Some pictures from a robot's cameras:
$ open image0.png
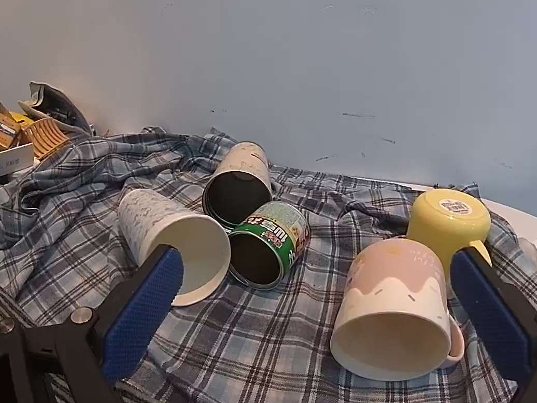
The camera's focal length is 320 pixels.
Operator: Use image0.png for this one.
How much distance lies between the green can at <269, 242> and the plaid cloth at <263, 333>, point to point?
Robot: 8.0 cm.
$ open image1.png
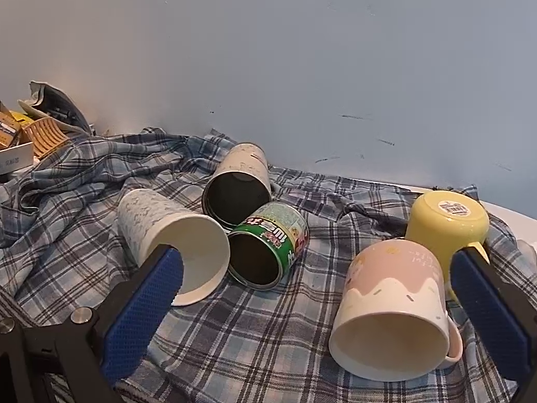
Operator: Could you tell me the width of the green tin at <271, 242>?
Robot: 6.2 cm.
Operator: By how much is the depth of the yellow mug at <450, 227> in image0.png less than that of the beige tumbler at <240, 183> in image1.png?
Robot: 11.3 cm.
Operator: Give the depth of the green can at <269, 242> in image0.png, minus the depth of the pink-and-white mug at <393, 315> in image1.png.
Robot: 9.5 cm.
